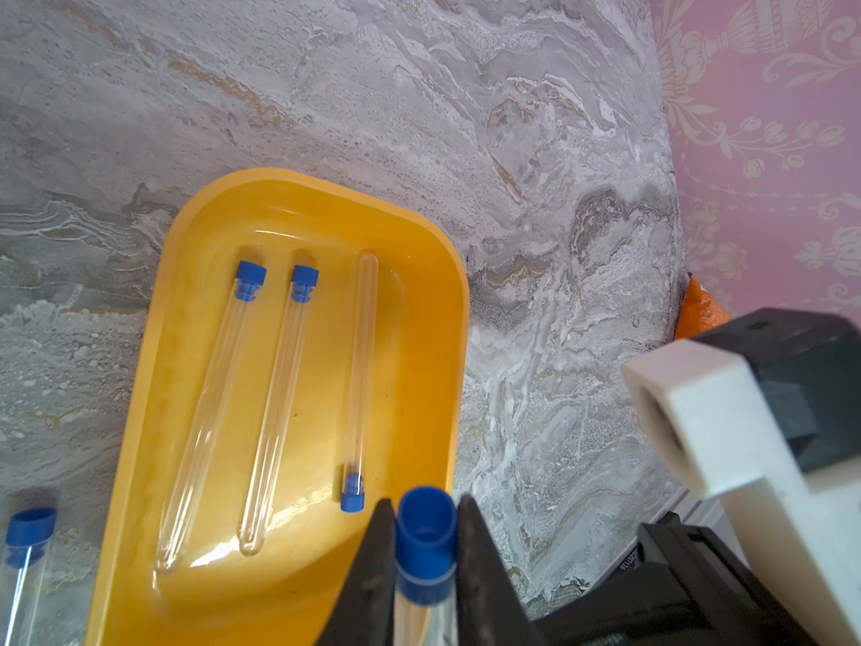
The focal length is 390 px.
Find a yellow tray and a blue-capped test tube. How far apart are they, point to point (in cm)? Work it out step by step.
Yellow tray: pixel (284, 218), depth ≈ 23.4 cm
Blue-capped test tube: pixel (29, 533), depth ≈ 17.3 cm
Offset across the image ≈ 17.2 cm
Depth offset = 23.4 - 17.3 = 6.1 cm
Straight-line distance = √(offset across the image² + depth offset²) = √(17.2² + 6.1²) = 18.2 cm
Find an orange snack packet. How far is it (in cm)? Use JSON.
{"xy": [703, 313], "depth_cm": 48.4}
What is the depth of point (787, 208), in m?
0.500
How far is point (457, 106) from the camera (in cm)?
32.8
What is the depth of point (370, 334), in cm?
27.1
